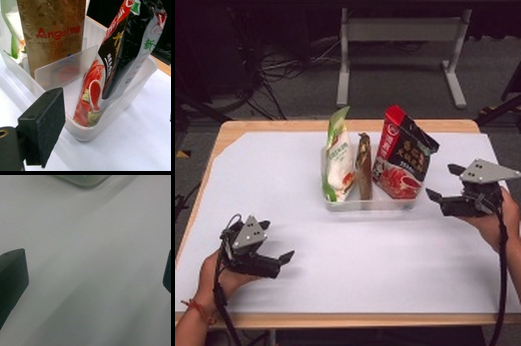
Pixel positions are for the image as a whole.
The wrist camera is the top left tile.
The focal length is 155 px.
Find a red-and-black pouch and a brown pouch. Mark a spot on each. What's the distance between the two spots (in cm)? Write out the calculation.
Red-and-black pouch: pixel (125, 45), depth ≈ 11.0 cm
Brown pouch: pixel (55, 32), depth ≈ 19.8 cm
Offset across the image ≈ 8.8 cm
Depth offset = 19.8 - 11.0 = 8.8 cm
Total distance = √(offset across the image² + depth offset²) = √(8.8² + 8.8²) = 12.4 cm
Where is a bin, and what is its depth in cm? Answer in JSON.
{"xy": [125, 96], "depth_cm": 17.3}
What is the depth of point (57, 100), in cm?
8.6
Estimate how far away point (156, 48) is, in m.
1.77
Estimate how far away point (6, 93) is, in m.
0.24
